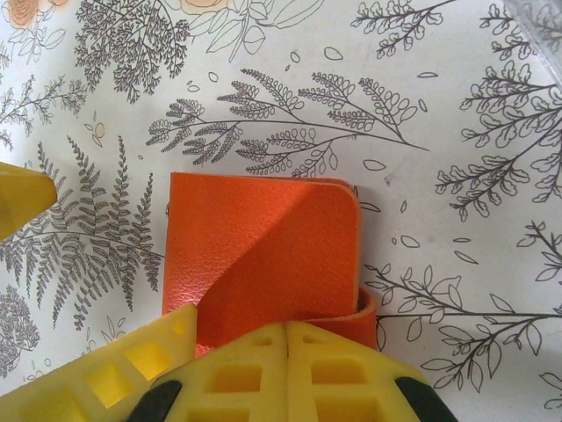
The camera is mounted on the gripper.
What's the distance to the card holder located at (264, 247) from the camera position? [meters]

0.094 m

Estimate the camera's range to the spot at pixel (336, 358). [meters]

0.071 m

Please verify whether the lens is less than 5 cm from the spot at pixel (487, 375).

no

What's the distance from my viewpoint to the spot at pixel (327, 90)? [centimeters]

9.9 cm

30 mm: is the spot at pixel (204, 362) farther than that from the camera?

yes

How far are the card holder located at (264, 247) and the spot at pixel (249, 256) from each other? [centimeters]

0.6 cm

